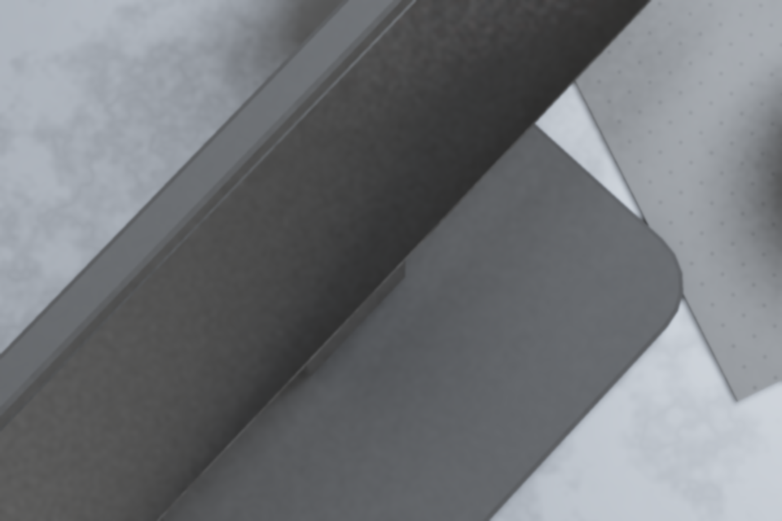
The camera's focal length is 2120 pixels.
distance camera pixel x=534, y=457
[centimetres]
It's roughly 83.7 centimetres from the lens.
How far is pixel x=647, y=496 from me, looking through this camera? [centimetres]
Looks like 84.7 centimetres.
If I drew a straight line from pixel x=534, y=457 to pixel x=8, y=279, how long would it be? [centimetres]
Best guess: 22.5 centimetres.
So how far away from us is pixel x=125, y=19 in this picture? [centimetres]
It's 87.8 centimetres away.
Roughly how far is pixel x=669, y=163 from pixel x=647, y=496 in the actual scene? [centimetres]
Somewhere around 13.6 centimetres.
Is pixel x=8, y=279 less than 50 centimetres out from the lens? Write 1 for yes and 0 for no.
0
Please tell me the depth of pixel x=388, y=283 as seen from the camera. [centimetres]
81.8 centimetres from the camera.
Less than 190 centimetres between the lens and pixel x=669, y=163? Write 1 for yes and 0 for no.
1
